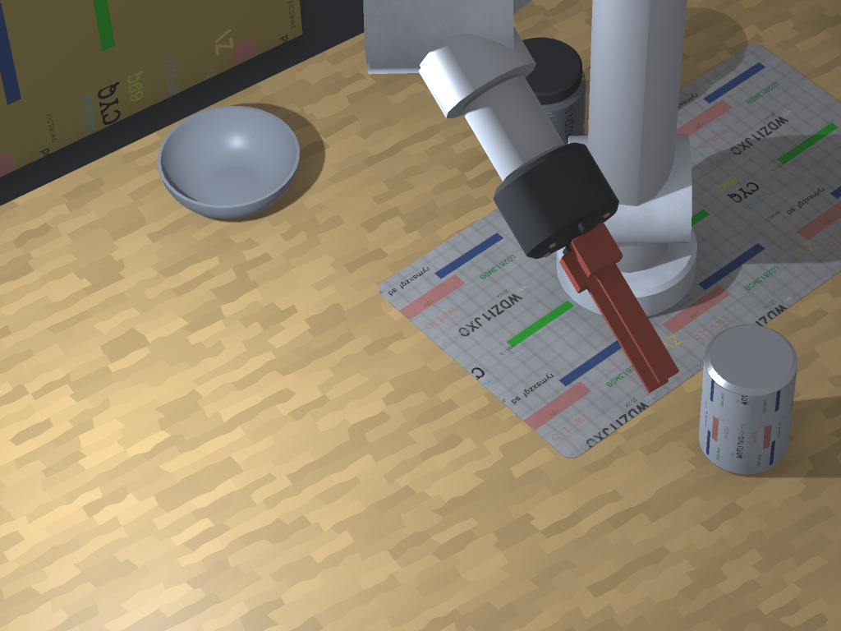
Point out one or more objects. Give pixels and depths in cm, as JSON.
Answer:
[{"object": "can", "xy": [747, 398], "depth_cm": 207.2}]

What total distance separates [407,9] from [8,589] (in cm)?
63.3

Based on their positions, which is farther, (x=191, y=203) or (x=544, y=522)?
(x=191, y=203)

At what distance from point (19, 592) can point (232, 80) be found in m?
1.788

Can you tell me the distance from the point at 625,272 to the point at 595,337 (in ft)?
0.202

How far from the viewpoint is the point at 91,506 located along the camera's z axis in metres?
2.153

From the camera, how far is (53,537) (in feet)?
7.000

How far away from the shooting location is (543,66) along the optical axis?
7.577 ft

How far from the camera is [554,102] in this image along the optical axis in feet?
7.533

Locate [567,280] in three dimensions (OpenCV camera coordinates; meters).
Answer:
(0.127, -0.030, 2.266)

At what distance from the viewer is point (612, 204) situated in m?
1.764

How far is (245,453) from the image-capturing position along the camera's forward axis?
218.4cm

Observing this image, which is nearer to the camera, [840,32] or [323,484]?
[323,484]

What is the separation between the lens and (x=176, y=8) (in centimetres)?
366.7

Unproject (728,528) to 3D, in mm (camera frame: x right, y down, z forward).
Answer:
(249, 172, 2115)

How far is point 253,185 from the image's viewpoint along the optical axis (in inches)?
93.74

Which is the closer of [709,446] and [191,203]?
[709,446]

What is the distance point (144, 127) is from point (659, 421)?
169.8 cm
